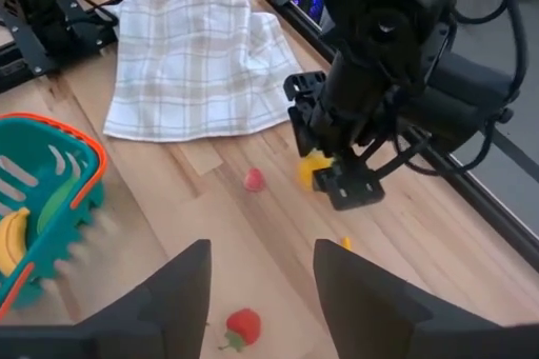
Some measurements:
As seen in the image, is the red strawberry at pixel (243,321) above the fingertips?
no
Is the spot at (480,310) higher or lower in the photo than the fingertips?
lower
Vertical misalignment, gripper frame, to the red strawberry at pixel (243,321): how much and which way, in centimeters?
down 21.9 cm
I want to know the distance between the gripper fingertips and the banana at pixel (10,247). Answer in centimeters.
approx. 41.9 cm
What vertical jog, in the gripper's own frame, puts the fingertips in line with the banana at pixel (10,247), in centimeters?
down 15.4 cm
